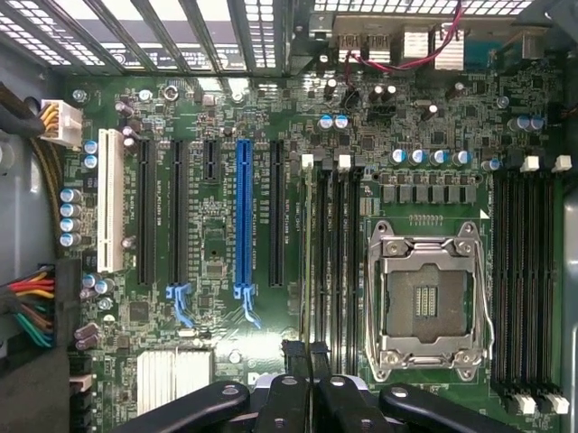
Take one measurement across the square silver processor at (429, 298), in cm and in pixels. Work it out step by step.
Actual span ≈ 8.3 cm
Endpoints: (429, 236), (429, 367)
Apparent span = 367 − 236 = 131 px
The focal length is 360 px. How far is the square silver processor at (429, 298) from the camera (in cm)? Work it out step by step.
Distance = focal length × actual span / apparent span = 360 × 8.3 / 131 = 22.8 cm
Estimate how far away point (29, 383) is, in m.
0.172
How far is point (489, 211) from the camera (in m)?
0.229
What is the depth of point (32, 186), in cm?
20.8
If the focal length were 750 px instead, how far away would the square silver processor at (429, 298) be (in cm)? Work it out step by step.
Distance = focal length × actual span / apparent span = 750 × 8.3 / 131 = 47.5 cm
